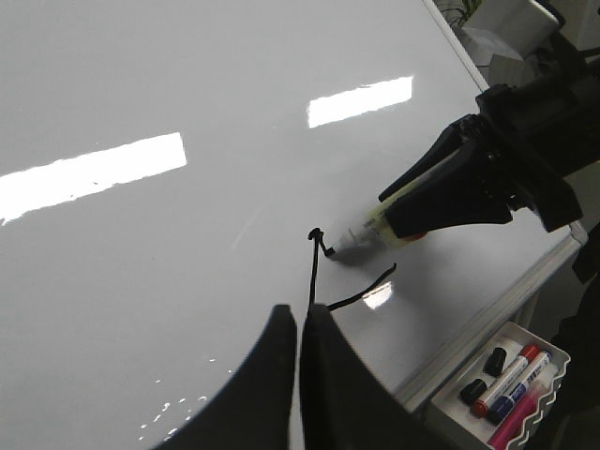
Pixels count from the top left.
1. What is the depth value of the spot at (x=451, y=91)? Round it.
51 cm
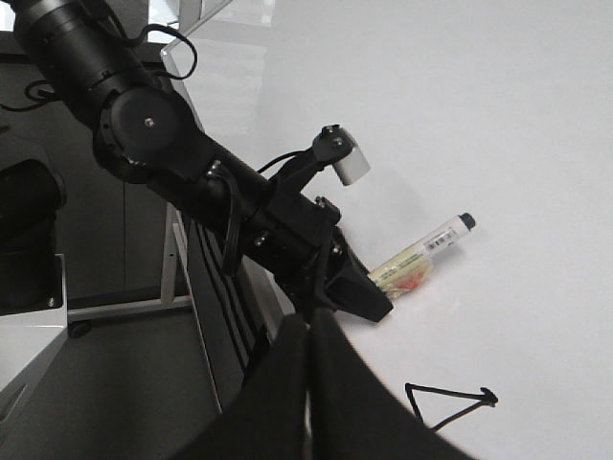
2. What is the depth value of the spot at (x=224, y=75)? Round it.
74 cm
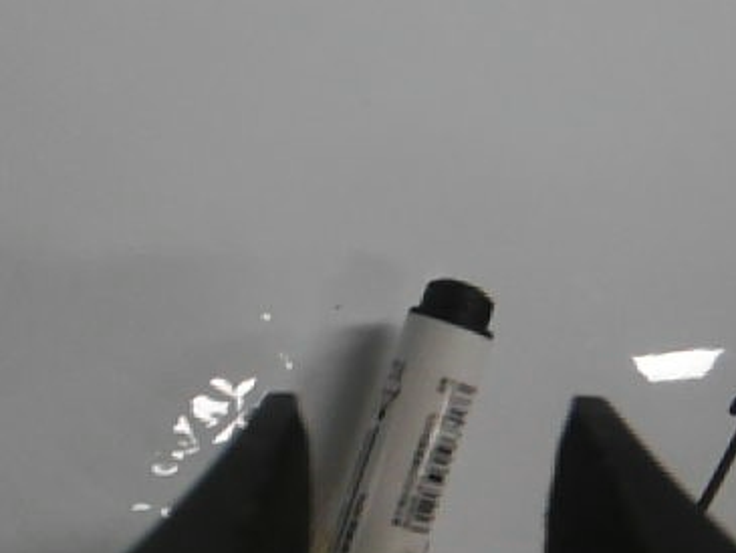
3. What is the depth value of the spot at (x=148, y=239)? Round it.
17 cm
